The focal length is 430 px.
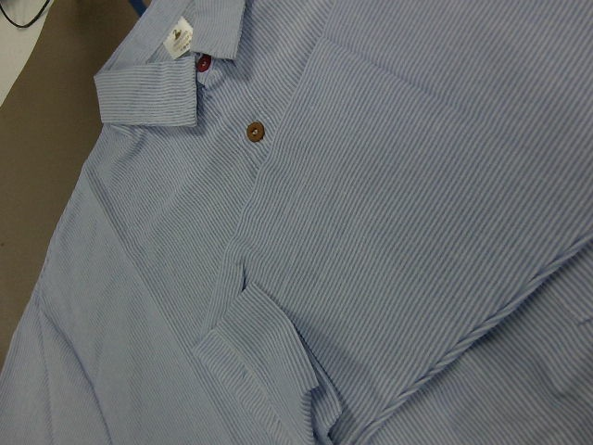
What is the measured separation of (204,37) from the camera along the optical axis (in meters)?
0.302

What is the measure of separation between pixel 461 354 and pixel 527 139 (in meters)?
0.108

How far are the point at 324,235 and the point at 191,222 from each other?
110 mm

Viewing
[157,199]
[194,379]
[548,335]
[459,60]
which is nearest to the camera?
[548,335]

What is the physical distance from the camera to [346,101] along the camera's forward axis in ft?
0.821

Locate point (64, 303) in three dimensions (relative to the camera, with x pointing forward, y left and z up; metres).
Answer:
(0.384, 0.209, -0.074)

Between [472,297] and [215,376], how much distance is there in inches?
7.14

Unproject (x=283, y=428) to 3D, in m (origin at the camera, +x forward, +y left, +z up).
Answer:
(0.255, 0.009, -0.124)

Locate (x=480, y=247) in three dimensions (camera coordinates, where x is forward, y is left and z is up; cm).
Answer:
(21.0, -9.0, -1.3)

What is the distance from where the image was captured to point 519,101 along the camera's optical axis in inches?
8.07

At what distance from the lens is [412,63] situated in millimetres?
232

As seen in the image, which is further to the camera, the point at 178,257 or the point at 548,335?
the point at 178,257

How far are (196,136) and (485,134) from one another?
19.4 cm

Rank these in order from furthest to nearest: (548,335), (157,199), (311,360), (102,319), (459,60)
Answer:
(102,319), (157,199), (311,360), (459,60), (548,335)

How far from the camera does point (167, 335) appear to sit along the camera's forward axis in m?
0.321

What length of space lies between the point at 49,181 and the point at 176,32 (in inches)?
7.54

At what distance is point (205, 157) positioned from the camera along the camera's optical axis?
30.6cm

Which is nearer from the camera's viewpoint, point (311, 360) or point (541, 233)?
point (541, 233)

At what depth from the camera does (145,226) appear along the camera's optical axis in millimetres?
335

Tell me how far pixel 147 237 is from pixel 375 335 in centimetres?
19.4

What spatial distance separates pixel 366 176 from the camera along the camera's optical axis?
24.1 centimetres

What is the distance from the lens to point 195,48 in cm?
30.4

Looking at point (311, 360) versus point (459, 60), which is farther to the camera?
point (311, 360)
